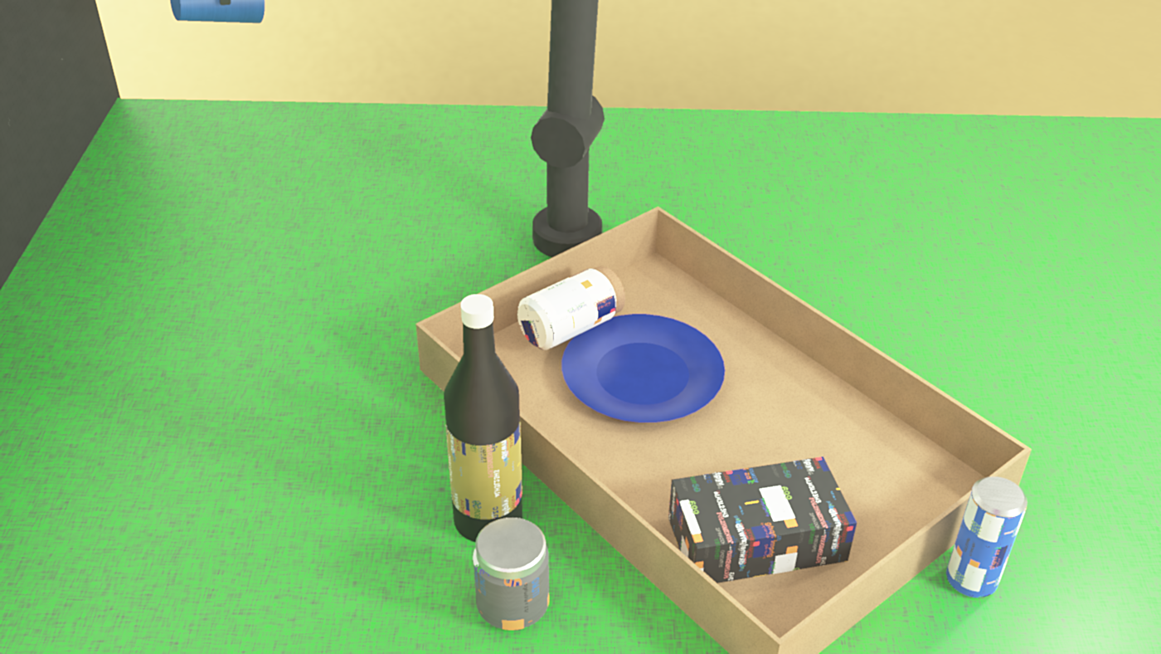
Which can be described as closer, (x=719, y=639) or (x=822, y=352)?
(x=719, y=639)

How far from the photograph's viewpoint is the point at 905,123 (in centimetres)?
202.0

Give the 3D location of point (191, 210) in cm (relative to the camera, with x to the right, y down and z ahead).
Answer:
(-57.0, -17.1, 180.2)

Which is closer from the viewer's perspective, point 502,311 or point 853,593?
point 853,593

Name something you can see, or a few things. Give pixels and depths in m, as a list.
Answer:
- plate (643, 368): 1.538 m
- box (761, 519): 1.271 m

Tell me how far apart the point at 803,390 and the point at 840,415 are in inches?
2.27

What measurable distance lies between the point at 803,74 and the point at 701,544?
9.273 ft

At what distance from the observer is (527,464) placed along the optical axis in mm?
1409

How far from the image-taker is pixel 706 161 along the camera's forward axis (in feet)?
6.31

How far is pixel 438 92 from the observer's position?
3.71 meters

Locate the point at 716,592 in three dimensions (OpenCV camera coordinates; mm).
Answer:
(132, 258, 1195)

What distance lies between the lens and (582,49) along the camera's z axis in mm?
1534

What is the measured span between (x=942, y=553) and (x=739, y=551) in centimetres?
23.6

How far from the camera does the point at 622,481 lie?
1396 mm

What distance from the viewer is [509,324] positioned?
5.259 feet

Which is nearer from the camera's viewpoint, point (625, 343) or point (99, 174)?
point (625, 343)

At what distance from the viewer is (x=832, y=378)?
1.53 meters

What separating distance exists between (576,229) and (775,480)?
541 mm
